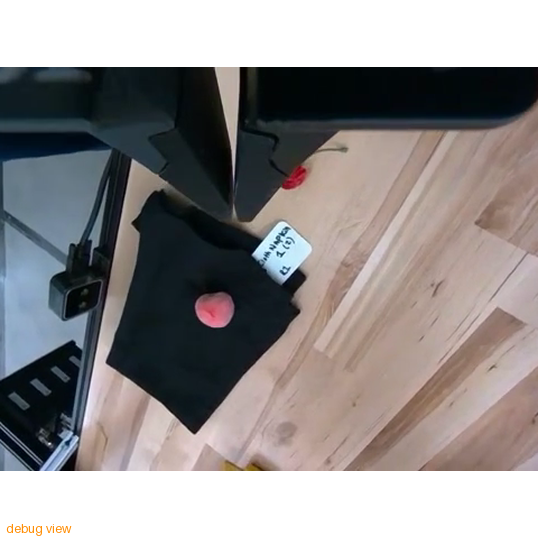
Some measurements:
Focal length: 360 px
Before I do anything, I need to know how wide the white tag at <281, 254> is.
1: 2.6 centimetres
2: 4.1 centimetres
2
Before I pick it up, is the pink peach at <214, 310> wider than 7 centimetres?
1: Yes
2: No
2
